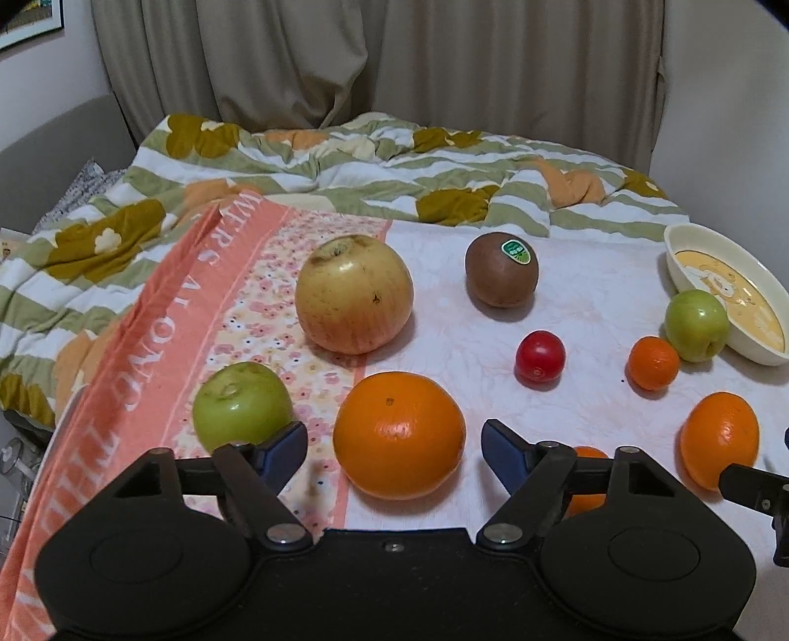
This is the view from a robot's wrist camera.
The real-world width of the large orange near (400,434) is close to 5.6 cm.
The estimated depth of the large orange near (400,434) from the camera is 14.3 cm.
The real-world distance between the yellow apple near (354,295) and the green apple near (242,405) is approximately 8.1 cm.
The distance between the lens and the green apple near (242,405) is 15.2 cm.
